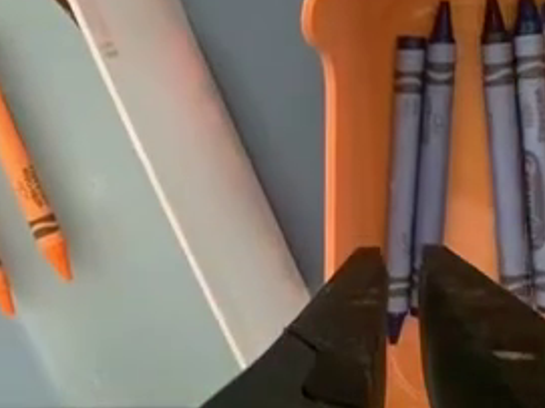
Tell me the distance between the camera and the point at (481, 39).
17.5cm
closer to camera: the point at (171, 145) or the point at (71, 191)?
the point at (171, 145)
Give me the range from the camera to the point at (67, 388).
25.5cm
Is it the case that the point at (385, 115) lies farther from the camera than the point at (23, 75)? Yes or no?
no
